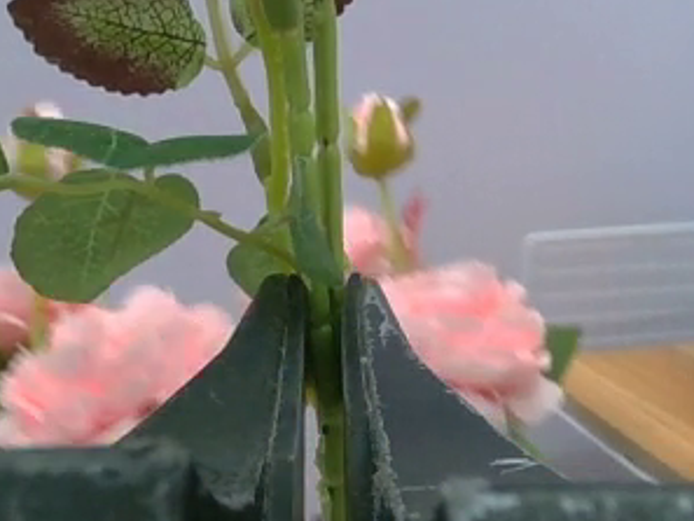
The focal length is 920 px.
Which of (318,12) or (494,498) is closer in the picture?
(494,498)

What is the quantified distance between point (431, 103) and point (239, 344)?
1.302 feet

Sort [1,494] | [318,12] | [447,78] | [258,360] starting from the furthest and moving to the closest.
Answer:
[447,78]
[318,12]
[258,360]
[1,494]

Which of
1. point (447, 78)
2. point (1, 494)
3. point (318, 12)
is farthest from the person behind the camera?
point (447, 78)

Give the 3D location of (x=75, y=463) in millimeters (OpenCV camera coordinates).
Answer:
(-10, 7, 35)

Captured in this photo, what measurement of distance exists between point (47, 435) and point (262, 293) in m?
0.14

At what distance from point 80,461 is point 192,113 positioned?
0.44 metres

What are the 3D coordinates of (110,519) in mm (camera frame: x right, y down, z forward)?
(-8, 9, 34)

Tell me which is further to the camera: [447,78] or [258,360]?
[447,78]

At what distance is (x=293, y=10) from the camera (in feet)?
0.40

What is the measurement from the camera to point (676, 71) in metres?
0.51

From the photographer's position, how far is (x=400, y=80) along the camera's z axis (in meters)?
0.49

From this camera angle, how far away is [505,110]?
50.0 centimetres

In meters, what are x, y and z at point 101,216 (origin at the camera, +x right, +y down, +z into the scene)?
(-0.039, -0.007, 0.147)

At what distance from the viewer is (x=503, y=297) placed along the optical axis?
296 mm

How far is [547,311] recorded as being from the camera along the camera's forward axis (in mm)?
500

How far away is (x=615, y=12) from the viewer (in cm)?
49.9

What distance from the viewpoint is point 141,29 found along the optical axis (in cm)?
13.0

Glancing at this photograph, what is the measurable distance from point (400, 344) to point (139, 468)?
7.8cm

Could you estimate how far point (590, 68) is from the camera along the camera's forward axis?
504mm

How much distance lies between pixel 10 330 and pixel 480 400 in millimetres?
146

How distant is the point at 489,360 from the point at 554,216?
0.838ft

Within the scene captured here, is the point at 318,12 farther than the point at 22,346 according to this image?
No
